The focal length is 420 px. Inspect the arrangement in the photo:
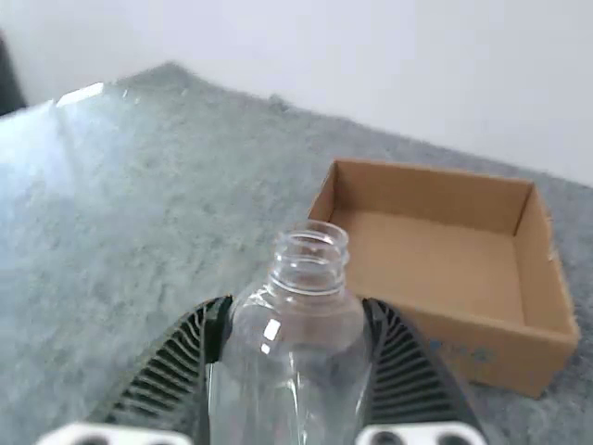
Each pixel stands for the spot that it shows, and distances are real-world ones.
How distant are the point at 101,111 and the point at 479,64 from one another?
1.523 ft

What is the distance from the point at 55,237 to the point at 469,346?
33.2 cm

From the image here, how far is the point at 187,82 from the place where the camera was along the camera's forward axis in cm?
63.3

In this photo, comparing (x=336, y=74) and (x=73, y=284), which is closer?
(x=73, y=284)

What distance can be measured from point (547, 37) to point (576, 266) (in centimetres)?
21.3

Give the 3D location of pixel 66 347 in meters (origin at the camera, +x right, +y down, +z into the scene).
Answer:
(-0.148, 0.083, 0.276)

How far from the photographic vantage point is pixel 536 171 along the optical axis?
43.8cm

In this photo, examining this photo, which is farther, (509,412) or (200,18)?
(200,18)

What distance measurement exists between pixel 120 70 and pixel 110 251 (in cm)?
64.5

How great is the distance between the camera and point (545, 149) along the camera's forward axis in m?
0.440

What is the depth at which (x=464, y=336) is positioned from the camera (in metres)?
0.232

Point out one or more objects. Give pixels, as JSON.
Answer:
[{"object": "box", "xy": [436, 270]}]

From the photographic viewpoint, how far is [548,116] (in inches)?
16.70

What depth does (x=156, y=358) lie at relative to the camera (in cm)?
9.5

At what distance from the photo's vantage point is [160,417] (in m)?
0.081

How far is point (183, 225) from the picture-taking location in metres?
0.378

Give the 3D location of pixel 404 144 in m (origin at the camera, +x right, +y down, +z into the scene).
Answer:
(0.129, -0.087, 0.484)
